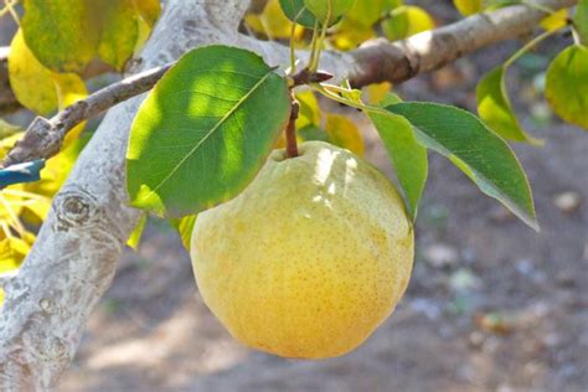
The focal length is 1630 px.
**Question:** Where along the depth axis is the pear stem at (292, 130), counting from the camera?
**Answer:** 62.4 centimeters

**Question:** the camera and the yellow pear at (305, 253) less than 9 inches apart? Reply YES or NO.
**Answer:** NO

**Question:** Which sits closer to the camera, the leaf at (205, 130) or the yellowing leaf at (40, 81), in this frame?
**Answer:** the leaf

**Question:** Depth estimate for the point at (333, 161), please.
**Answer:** 61.4 centimeters

